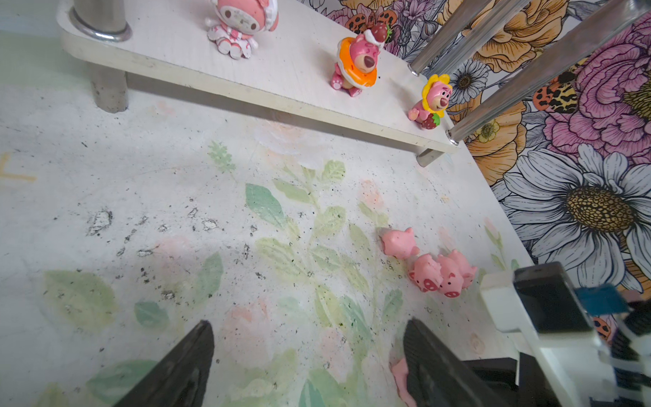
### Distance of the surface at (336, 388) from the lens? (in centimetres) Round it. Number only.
20

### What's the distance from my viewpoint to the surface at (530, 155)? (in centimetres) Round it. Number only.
64

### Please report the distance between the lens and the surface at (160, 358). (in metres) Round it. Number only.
0.14

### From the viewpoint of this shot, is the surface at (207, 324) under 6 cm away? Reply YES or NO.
NO

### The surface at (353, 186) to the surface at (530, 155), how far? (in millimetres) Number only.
583

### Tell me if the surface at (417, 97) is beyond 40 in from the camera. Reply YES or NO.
NO

